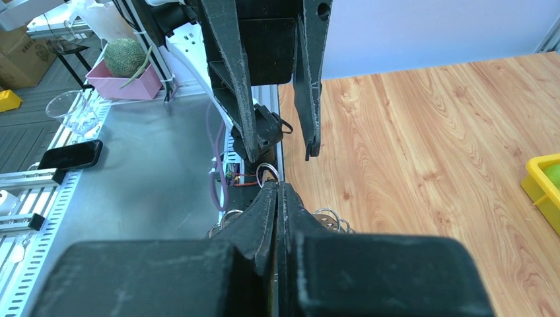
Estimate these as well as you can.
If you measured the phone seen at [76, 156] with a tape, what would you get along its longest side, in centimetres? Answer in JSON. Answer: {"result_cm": 15.2}
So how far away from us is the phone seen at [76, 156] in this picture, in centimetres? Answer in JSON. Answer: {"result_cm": 66.9}
